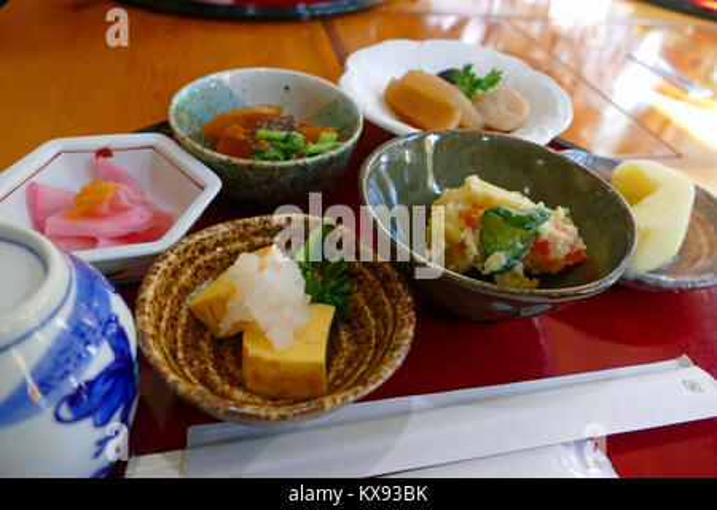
(1) From the camera, how far is the green vegetable garnish at [324, 271] in cm?
Solution: ~25.8 cm.
(2) In the real world, how wide is the brown ceramic bowl at [222, 359] in cm?
Solution: ~10.2 cm.
(3) Of the two, the green ceramic bowl at [505, 171] and the brown ceramic bowl at [222, 359], which is closest to the camera?
Solution: The brown ceramic bowl.
(4) The pink pickled radish at [99, 223] is how far from the camera in cm?
Solution: ~26.3 cm.
